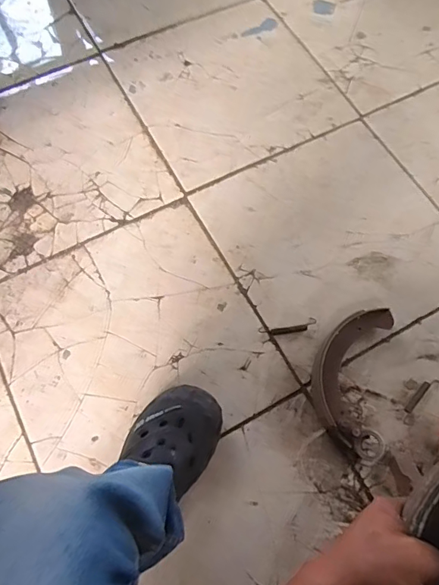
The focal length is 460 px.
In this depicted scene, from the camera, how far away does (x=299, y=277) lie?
31.09 inches

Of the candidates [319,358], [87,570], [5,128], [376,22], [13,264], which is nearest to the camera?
[87,570]

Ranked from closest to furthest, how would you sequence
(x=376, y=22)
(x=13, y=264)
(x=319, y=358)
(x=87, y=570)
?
1. (x=87, y=570)
2. (x=319, y=358)
3. (x=13, y=264)
4. (x=376, y=22)

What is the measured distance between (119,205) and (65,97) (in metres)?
0.283

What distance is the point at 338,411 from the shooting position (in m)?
0.682

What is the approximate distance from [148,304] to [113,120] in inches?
15.80

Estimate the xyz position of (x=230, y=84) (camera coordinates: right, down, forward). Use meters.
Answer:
(0.023, -0.428, 0.943)

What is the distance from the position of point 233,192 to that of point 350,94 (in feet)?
1.117

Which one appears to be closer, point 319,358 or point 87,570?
point 87,570

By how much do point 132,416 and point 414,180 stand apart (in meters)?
0.666

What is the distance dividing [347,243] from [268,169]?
20.8cm

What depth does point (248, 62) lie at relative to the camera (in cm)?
96.9

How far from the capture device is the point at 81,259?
31.44 inches

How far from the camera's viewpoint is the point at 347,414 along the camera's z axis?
2.258 ft

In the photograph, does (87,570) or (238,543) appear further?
(238,543)

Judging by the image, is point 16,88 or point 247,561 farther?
point 16,88

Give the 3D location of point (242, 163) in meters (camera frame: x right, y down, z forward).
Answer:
(0.044, -0.247, 0.881)

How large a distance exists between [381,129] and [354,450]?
0.616 meters

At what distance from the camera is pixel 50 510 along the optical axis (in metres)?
0.255

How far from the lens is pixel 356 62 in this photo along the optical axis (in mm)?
977

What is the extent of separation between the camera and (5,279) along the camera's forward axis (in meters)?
0.787

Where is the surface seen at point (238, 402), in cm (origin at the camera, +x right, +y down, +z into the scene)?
(3.0, 17.0, 70.8)

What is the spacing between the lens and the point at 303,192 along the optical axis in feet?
2.804
